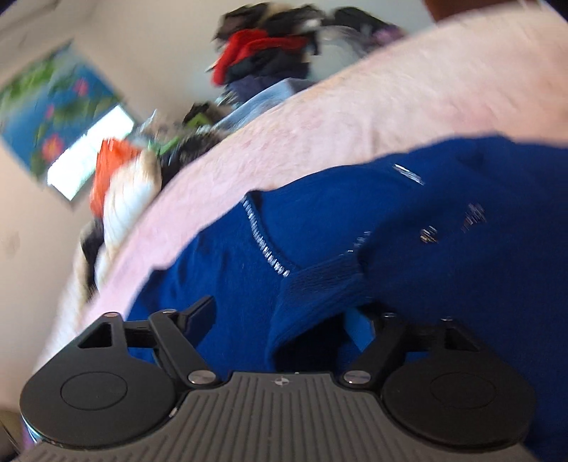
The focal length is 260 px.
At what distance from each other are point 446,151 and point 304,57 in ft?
5.475

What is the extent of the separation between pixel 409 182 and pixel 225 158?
492 millimetres

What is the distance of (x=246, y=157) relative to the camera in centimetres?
50.9

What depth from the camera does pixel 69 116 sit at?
1.595 m

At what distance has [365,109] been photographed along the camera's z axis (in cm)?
33.4

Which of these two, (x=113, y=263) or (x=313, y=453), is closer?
(x=313, y=453)

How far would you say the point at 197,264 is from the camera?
323 millimetres

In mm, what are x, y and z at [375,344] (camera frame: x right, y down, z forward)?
(29, 32, 71)

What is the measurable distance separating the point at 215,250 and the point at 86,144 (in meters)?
2.337

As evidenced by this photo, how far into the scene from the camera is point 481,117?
0.602 feet

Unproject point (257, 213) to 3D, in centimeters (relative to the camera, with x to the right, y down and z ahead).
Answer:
(-2.7, -2.8, 31.5)

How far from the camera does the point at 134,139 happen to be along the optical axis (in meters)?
2.132

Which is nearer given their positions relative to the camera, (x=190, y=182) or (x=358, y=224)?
(x=358, y=224)

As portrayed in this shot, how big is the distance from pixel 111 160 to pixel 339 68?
1407 mm

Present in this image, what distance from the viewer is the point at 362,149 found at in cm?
27.9

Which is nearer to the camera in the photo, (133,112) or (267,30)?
(267,30)

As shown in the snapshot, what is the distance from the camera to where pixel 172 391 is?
0.049 m
